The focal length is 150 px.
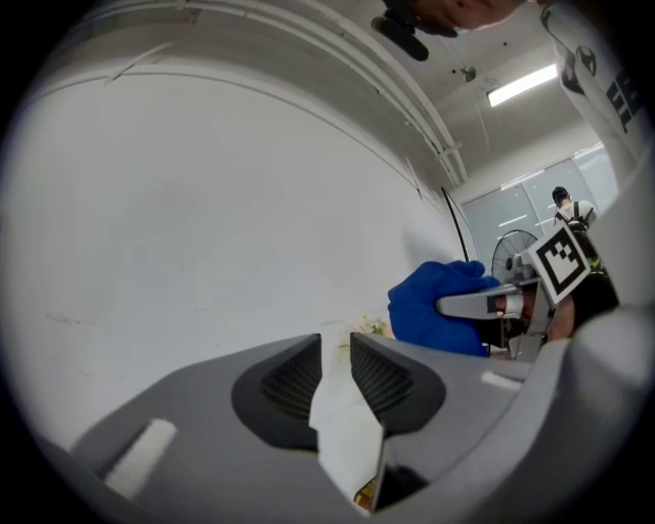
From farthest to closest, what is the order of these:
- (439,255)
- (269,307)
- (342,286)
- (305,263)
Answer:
1. (439,255)
2. (342,286)
3. (305,263)
4. (269,307)

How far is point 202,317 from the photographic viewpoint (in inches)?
10.58

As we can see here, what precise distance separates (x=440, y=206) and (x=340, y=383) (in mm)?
2678

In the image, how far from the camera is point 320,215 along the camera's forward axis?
54.8 centimetres

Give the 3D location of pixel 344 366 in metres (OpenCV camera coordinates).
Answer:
(0.049, 0.339, 0.430)

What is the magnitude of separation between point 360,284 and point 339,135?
93.2 centimetres

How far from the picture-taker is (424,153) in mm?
2070

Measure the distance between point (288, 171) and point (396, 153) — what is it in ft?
5.214

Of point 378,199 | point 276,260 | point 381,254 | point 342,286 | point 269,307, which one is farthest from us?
point 378,199

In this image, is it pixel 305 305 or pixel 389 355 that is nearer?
pixel 389 355

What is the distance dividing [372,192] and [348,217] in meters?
0.320

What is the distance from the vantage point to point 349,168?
76.4cm

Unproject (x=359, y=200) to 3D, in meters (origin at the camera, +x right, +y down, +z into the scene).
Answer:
(0.152, -0.297, 0.723)

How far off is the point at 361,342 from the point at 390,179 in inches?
49.70

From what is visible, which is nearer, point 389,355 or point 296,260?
point 389,355

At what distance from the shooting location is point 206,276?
29.7 centimetres

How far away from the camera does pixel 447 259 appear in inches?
56.46

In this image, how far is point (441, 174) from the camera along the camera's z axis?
227.3cm

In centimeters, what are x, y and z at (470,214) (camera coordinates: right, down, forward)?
(240.3, -78.0, 201.9)

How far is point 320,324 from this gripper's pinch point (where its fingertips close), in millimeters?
350

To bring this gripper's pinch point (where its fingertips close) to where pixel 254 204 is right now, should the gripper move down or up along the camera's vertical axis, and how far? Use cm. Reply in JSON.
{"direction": "up", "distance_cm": 21.8}

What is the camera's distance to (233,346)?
28.9 cm

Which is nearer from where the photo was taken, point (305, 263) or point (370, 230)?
point (305, 263)

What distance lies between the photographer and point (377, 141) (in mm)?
1198

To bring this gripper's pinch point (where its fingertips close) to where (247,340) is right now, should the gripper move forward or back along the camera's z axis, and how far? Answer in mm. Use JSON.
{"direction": "forward", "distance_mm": 201}

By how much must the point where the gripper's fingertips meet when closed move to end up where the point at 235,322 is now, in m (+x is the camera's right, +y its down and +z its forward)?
(-0.221, 0.091, 0.198)

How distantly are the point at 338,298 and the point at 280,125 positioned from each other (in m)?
0.801
